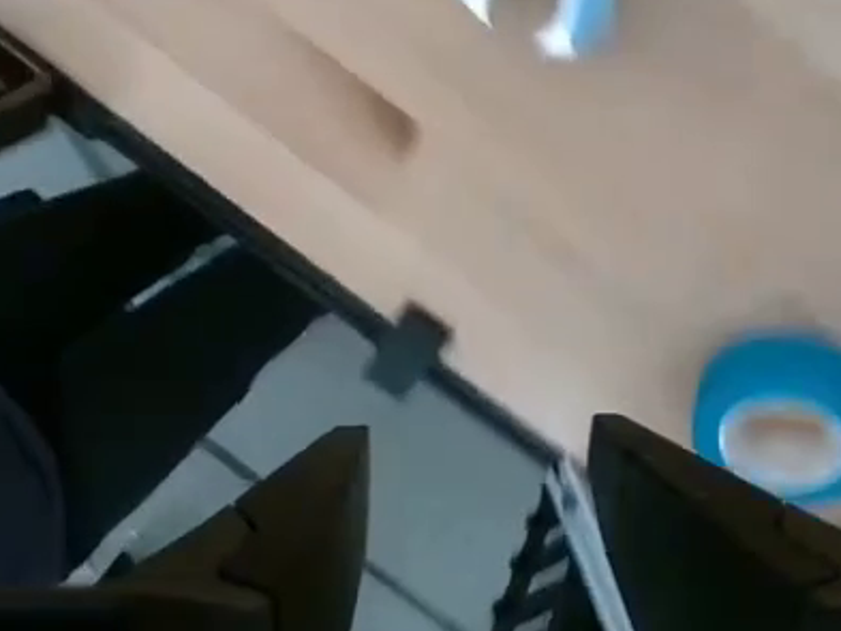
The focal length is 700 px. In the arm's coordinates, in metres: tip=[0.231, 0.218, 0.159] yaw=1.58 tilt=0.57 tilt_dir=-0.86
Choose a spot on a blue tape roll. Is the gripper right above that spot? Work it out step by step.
Blue tape roll: at (782, 366)
Going straight down, the gripper lands at: (671, 89)
Error right in the image ≈ 0.061 m
Error up in the image ≈ -0.085 m
Image right, in the arm's axes = (cos(yaw), sin(yaw)) = (cos(1.58), sin(1.58)) = (-0.009, 1.000)
Image up, in the arm's axes = (-sin(yaw), cos(yaw)) = (-1.000, -0.009)
Move = error right · image right + error up · image up = 0.061 · (-0.009, 1.000) + (-0.085) · (-1.000, -0.009) = (0.084, 0.062) m
Goal = tip + move = (0.231, 0.218) + (0.084, 0.062) = (0.315, 0.280) m
Length of the move = √(0.084² + 0.062²) = 0.104 m
Lined up (within 0.02 m)? 0.104 ≥ 0.02, so no
